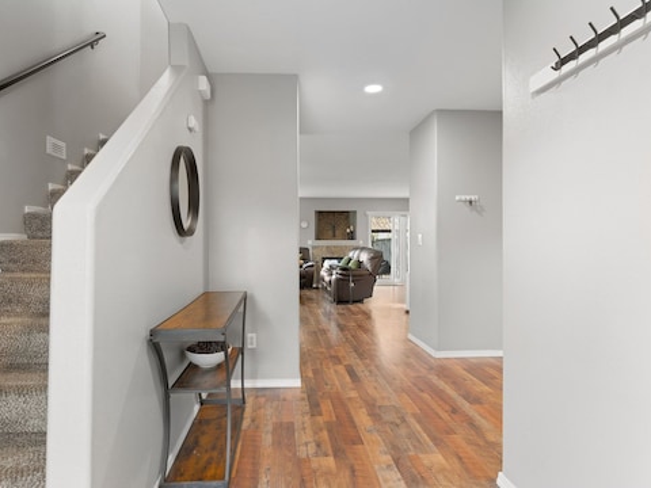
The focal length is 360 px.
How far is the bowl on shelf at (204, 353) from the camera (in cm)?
194.1
